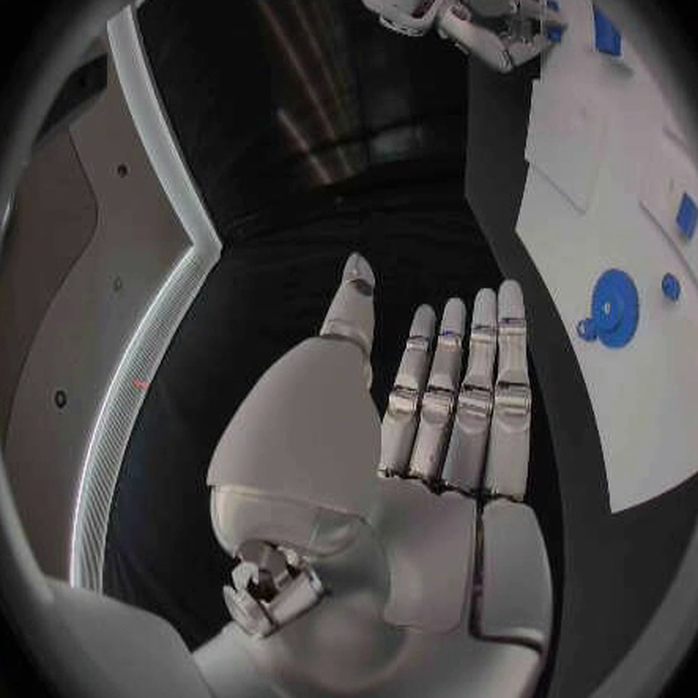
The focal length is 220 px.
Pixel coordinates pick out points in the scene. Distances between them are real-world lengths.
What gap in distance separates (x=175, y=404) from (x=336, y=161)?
1.47 m

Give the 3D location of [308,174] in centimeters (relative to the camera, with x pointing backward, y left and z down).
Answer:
(-111.3, 25.2, -82.8)

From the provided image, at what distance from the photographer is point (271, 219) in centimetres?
139.7

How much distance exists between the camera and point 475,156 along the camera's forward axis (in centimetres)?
36.1

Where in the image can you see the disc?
(615, 308)

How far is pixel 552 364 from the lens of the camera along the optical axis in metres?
0.21

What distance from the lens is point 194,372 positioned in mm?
1115

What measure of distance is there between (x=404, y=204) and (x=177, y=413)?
1657mm

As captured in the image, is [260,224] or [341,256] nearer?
[341,256]

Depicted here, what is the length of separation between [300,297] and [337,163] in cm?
64.0

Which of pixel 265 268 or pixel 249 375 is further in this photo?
pixel 265 268

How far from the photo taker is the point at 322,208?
1.28 m

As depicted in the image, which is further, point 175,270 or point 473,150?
point 175,270

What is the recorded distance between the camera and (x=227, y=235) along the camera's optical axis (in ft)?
5.13

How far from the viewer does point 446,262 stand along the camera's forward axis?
92.3 cm

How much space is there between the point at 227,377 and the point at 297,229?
35.88 inches

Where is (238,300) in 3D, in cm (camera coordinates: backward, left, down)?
(-126.2, 70.1, -24.9)

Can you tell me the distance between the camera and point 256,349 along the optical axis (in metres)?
1.04
